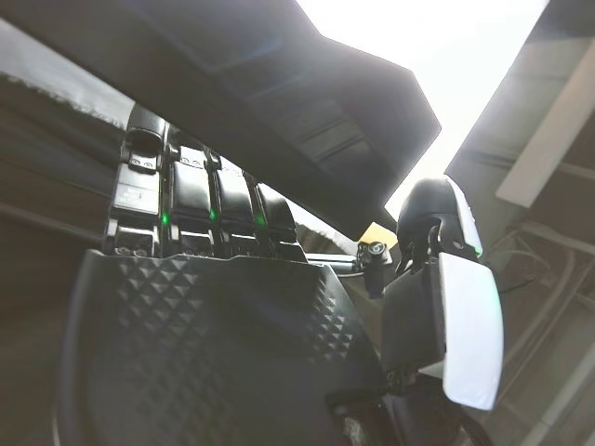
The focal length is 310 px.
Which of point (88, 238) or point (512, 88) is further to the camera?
point (512, 88)

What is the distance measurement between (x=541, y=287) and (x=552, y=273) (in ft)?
0.349

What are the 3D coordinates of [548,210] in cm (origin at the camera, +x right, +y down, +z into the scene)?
(148.6, -21.3, 186.3)

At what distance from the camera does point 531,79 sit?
197.1 centimetres

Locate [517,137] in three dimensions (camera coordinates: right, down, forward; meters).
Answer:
(1.333, -0.686, 1.925)

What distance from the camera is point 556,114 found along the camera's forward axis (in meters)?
1.804

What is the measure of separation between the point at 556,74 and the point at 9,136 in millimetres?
2687

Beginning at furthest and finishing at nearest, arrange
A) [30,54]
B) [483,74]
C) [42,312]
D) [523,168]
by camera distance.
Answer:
[523,168] > [483,74] > [42,312] > [30,54]

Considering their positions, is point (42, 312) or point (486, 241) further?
point (486, 241)

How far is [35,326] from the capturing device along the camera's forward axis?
0.407 m

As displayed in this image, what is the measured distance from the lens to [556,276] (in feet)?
6.078

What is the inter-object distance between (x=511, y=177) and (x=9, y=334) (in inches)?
85.06

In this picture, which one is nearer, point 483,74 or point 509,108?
point 483,74

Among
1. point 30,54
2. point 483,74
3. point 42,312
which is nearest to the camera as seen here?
point 30,54

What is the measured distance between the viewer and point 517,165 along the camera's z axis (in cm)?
178.5

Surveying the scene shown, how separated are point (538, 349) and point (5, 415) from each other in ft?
7.735

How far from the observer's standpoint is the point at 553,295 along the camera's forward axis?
1856mm

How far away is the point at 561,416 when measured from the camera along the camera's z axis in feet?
5.236

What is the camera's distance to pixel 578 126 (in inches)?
68.68

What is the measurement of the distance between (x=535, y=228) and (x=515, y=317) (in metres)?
0.572

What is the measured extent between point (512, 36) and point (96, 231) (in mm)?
922

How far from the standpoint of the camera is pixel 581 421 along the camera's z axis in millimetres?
1677

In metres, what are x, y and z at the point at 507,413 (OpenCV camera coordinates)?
(1.196, 1.005, 1.805)
